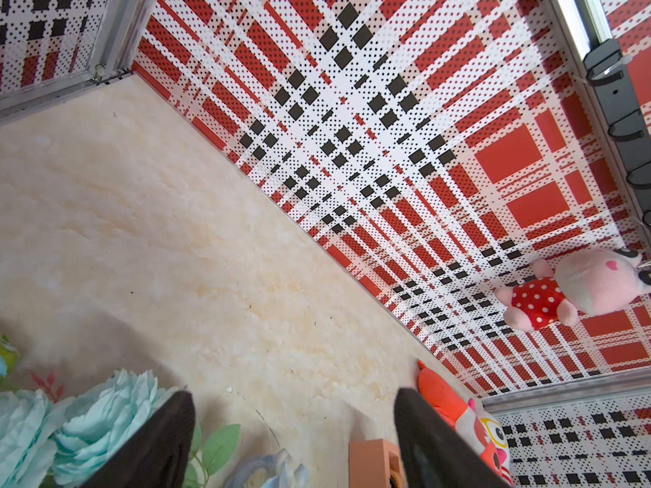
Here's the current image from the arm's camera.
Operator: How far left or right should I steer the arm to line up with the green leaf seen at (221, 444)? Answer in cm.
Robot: The left/right gap between the gripper fingers and the green leaf seen at (221, 444) measures 7.1 cm left.
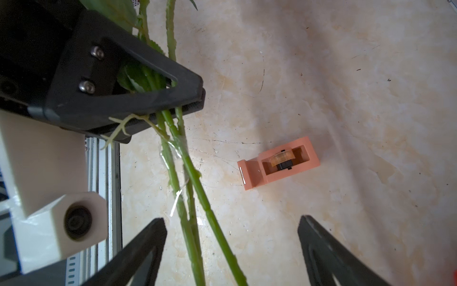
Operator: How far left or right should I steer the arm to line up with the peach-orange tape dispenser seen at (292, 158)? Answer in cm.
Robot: The left/right gap between the gripper fingers and the peach-orange tape dispenser measures 9.2 cm right.
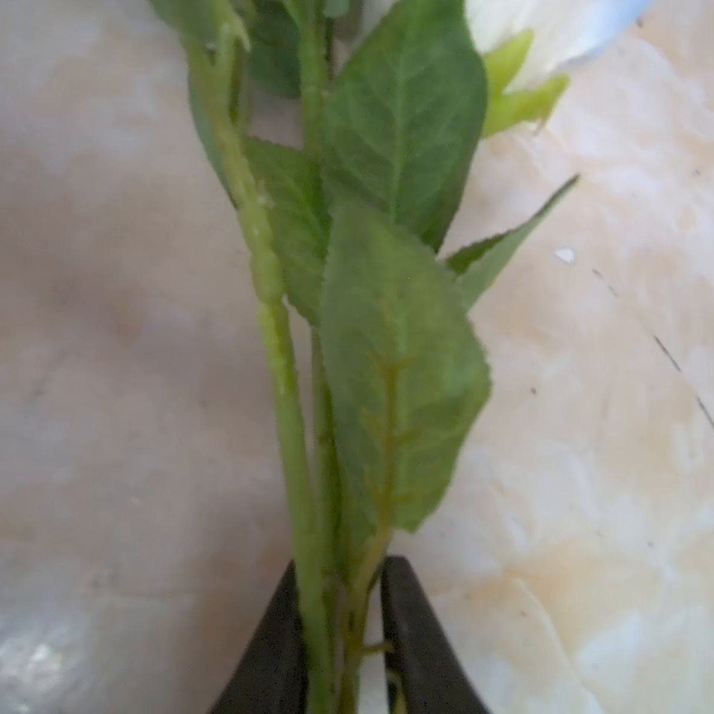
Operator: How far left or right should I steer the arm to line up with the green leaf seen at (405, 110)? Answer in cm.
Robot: The left/right gap between the gripper fingers and the green leaf seen at (405, 110) measures 1.1 cm right.
